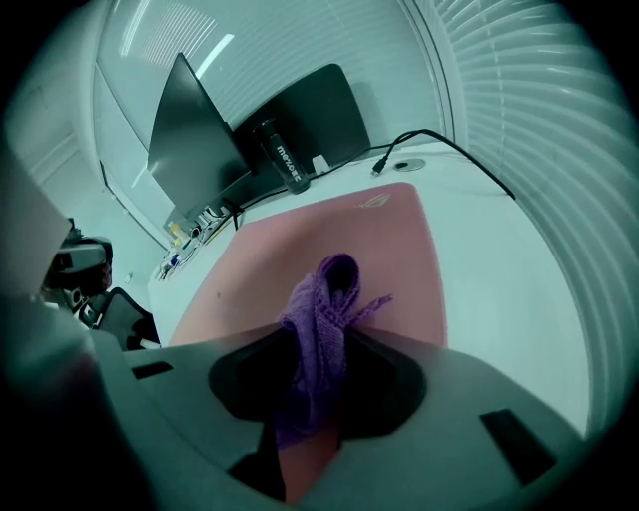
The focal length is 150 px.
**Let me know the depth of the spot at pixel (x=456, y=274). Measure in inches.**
About 4.2 in from the camera.

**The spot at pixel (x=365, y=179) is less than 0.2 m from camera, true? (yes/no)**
No

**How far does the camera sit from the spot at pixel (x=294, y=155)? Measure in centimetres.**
The camera is 34.3 cm from the spot at pixel (x=294, y=155).

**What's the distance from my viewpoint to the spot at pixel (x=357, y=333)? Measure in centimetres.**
7.6 cm.

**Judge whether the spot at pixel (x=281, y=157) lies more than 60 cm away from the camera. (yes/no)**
No

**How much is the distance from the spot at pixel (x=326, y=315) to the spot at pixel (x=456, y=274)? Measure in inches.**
I get 4.7 in.

